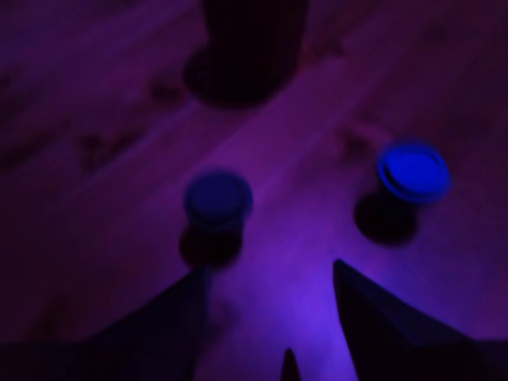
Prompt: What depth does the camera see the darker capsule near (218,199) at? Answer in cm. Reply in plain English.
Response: The estimated depth of the darker capsule near (218,199) from the camera is 18.4 cm.

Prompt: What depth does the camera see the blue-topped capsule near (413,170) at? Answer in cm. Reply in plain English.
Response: The estimated depth of the blue-topped capsule near (413,170) from the camera is 19.3 cm.

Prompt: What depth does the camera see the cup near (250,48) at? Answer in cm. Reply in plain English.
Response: The estimated depth of the cup near (250,48) from the camera is 24.6 cm.

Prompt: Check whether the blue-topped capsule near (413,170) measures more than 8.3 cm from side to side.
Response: no

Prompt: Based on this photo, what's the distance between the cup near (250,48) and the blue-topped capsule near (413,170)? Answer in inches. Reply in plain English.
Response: The cup near (250,48) and the blue-topped capsule near (413,170) sit about 5.3 in from each other.

